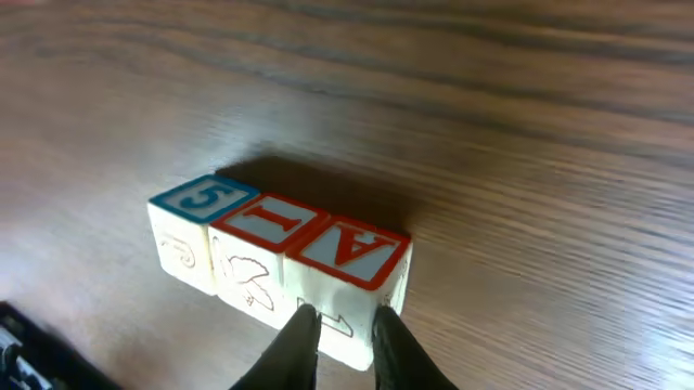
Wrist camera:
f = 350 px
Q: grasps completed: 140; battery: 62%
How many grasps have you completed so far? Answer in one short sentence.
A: I have completed 140 grasps.
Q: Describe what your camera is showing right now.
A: Three white blocks with red or blue borders, showing 5, I and A on top, sit in a row on a brown wood-grain surface, with dark gripper tips at the bottom edge.
Q: So how far is the surface at (638, 18) from the end block at (349, 251) in millimetres?
A: ~86 mm
Q: checking depth order, the surface at (517, 26) or the end block at (349, 251) nearer the camera?
A: the surface at (517, 26)
Q: How far is the surface at (128, 263) from me, looking through this camera in millimetres?
A: ~240 mm
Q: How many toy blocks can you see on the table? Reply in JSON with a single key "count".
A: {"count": 3}
Q: Tell me the distance from the camera to the surface at (595, 212). [millimetres]
A: ~87 mm
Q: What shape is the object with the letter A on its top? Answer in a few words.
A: A cube
